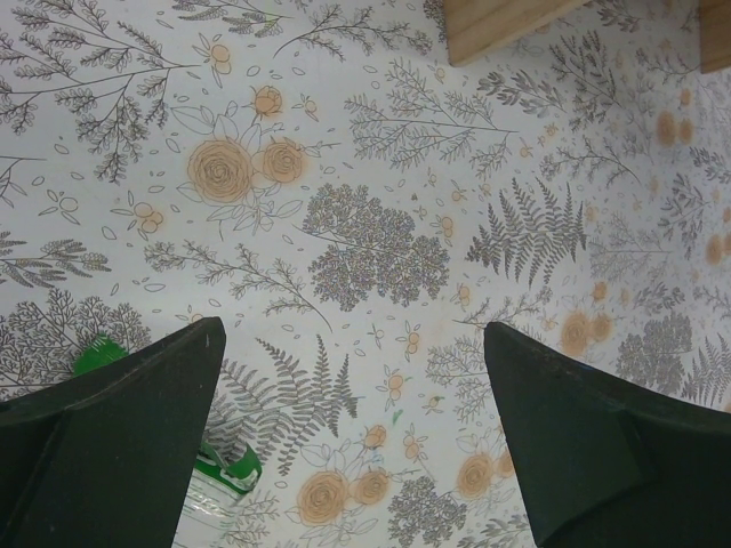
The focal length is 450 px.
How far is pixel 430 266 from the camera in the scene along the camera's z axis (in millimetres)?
355

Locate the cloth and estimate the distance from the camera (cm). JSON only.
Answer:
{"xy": [354, 331], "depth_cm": 32.6}

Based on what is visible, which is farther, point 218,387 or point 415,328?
point 415,328

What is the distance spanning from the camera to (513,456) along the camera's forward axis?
124 mm

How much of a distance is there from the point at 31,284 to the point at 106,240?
43mm

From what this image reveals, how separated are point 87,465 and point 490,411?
0.37 meters

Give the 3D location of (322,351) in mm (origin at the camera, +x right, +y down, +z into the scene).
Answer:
(-24, 51, 315)

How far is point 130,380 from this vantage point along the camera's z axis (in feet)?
0.30

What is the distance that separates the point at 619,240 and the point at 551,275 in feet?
0.37

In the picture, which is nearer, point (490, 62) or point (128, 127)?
point (128, 127)

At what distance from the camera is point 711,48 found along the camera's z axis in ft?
1.69

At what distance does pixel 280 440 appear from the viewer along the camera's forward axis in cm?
30.5

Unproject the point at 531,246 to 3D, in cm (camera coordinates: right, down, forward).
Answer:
(15.9, -2.9, 40.7)

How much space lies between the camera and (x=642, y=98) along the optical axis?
1.555 feet

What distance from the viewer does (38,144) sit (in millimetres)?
232

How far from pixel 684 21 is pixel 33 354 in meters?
0.69

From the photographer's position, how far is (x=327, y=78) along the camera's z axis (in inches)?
12.02

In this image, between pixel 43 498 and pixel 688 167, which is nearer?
pixel 43 498
